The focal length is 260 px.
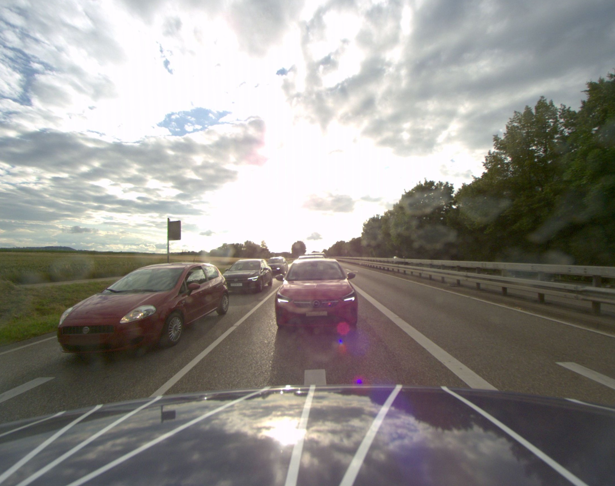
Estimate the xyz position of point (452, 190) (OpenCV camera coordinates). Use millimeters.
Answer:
(22093, -7896, 39066)

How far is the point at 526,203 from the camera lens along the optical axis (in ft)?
60.4

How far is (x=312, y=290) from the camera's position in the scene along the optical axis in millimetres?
5340

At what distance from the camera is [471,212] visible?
22722mm

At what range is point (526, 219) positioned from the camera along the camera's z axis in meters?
18.6

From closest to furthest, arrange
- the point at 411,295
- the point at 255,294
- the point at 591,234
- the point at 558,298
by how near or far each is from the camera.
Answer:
the point at 558,298, the point at 411,295, the point at 255,294, the point at 591,234

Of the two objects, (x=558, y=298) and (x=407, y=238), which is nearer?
(x=558, y=298)

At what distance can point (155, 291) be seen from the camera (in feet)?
19.3

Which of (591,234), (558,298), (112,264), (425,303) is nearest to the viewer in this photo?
(558,298)

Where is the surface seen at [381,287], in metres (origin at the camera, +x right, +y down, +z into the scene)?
(3.53, 2.17, 12.00)

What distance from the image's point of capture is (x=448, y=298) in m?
8.91

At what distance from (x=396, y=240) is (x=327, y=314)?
157 feet

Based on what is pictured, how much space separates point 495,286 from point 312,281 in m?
5.81

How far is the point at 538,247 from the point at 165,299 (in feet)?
109

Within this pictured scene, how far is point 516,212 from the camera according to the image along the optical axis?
18635mm

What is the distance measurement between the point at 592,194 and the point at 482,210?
9.54 m

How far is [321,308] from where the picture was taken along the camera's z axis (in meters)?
4.63

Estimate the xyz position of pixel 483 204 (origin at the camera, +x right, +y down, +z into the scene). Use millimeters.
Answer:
(14640, -3169, 21193)

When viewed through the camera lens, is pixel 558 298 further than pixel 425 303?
No

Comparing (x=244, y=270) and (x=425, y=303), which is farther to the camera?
(x=244, y=270)

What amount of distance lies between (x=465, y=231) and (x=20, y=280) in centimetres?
3586

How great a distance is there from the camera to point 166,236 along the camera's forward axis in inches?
524

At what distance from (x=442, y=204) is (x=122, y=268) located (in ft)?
131
